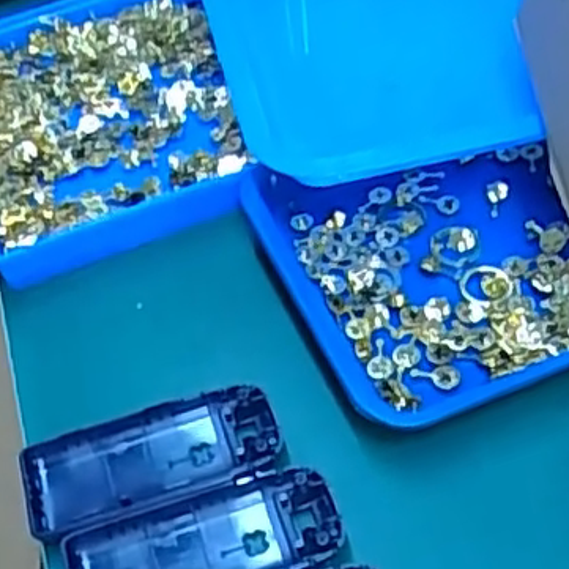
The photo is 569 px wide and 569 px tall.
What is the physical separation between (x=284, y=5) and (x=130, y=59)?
18.5 centimetres

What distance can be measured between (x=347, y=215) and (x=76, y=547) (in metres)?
0.203

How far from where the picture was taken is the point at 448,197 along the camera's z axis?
17.86 inches

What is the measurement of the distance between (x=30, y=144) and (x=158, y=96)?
77mm

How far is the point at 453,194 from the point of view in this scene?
0.457 m

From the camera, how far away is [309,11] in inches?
27.57

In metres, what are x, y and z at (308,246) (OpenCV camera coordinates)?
(0.011, -0.018, 0.441)

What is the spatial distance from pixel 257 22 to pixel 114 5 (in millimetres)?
157

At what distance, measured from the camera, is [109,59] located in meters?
0.549

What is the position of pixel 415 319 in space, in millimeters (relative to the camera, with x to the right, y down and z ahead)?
(58, 16, 408)

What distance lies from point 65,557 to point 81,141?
24.4 centimetres

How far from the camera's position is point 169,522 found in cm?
35.4

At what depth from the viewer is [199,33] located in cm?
54.9

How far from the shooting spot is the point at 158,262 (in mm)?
457

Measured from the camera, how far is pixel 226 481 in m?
0.359

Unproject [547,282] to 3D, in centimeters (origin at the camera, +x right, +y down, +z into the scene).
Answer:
(11.9, 0.0, 41.5)

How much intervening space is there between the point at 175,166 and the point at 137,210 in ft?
0.157

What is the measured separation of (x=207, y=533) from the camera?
1.163 feet
